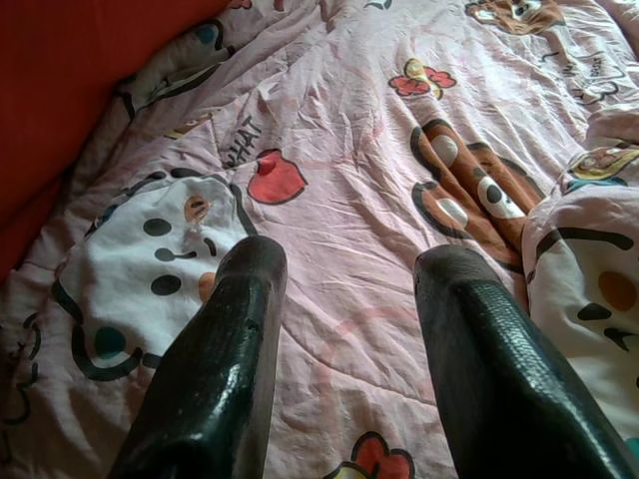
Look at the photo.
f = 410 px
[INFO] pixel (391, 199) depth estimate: 0.409m
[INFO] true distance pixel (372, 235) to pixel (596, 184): 0.201m
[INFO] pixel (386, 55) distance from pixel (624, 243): 0.385m
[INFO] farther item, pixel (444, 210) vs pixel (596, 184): Pixel (444, 210)
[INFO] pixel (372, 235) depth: 0.385m
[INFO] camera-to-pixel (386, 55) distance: 0.548m
